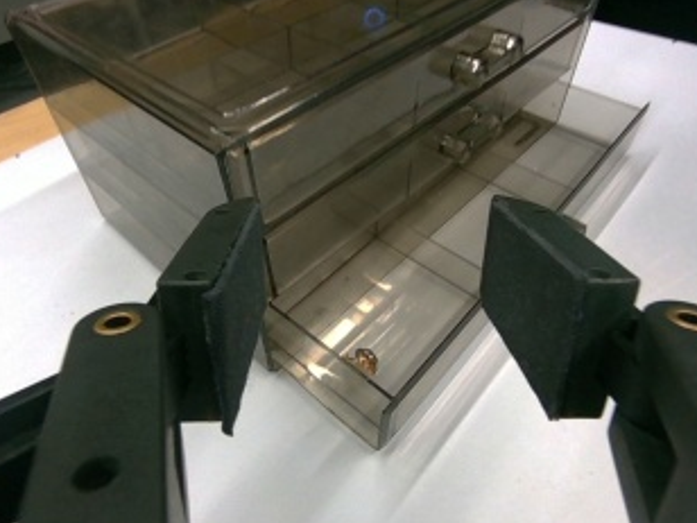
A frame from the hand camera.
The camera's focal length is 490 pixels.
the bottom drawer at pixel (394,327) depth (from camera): 20.1 cm.
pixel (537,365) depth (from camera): 9.0 cm.
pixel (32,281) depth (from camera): 22.2 cm.
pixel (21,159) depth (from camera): 28.6 cm.
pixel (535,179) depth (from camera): 26.5 cm.
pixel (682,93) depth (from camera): 32.8 cm.
